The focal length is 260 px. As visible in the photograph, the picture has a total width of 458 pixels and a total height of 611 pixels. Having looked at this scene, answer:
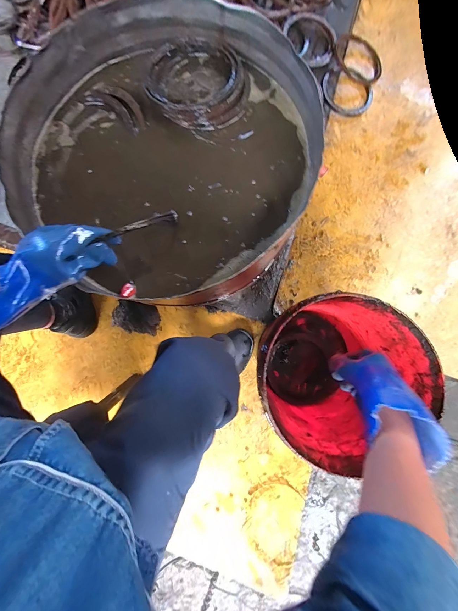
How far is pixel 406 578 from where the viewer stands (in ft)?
0.646

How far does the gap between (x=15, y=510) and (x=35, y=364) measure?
738 mm

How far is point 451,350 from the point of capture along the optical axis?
0.770 meters

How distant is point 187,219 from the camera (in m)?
0.481

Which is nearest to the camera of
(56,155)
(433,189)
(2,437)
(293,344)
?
(2,437)

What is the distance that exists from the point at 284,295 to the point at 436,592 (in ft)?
2.059

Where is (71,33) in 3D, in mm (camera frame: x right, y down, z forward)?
(-290, -503, 435)

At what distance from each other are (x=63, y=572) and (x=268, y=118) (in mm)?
676

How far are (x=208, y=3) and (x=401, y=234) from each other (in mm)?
783

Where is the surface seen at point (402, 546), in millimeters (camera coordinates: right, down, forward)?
(131, 180, 212)

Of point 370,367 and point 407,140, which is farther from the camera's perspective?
point 407,140

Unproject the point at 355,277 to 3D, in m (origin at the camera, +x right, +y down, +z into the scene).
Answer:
(0.388, -0.092, 0.793)

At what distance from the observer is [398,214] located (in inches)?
32.79

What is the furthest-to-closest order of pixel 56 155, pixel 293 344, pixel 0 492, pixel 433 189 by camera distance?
1. pixel 433 189
2. pixel 293 344
3. pixel 56 155
4. pixel 0 492

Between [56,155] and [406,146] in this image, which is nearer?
[56,155]

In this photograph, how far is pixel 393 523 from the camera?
0.741 ft

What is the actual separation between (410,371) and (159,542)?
494 millimetres

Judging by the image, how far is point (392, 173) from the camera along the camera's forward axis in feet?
2.795

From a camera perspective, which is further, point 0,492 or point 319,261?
point 319,261

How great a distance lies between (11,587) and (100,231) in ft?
1.140

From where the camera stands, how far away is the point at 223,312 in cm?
77.4

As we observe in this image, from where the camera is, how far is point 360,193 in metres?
0.834

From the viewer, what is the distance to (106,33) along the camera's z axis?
1.525 feet
